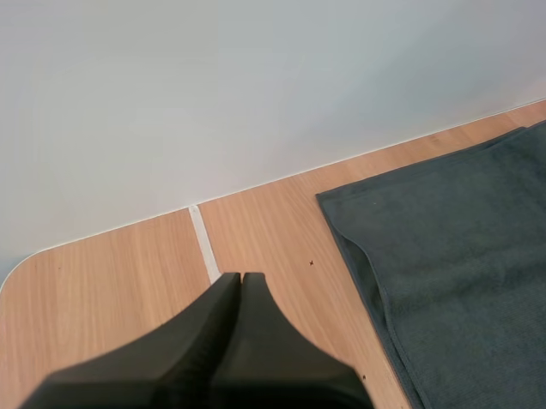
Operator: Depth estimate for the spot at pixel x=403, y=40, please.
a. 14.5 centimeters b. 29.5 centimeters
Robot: b
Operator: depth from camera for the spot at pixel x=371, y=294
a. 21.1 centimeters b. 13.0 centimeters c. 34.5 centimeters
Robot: c
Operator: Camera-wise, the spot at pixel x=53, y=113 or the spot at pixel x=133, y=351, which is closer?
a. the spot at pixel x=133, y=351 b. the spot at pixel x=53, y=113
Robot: a
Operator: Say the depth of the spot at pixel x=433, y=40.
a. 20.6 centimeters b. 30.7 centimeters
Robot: b
